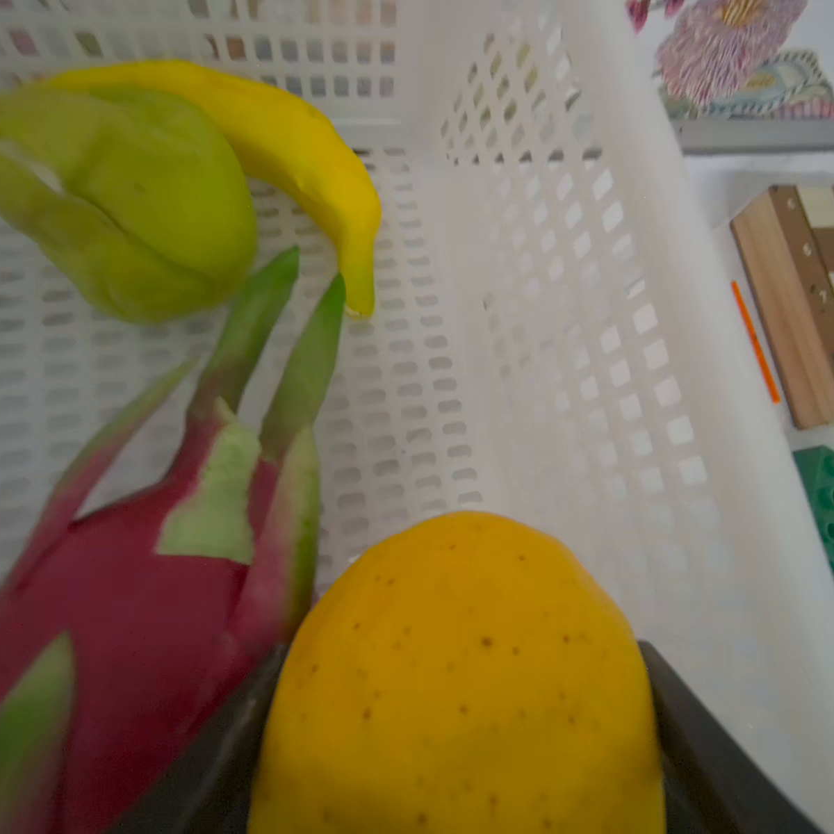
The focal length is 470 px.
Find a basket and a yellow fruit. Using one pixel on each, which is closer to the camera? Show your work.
Basket: at (595, 289), depth ~ 15.0 cm
Yellow fruit: at (465, 671), depth ~ 7.0 cm
Comparison: 7.0 < 15.0
Answer: yellow fruit
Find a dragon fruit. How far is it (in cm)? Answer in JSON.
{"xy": [126, 634], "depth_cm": 9.1}
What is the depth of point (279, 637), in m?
0.107
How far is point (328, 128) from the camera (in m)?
0.186
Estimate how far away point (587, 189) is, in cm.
14.7
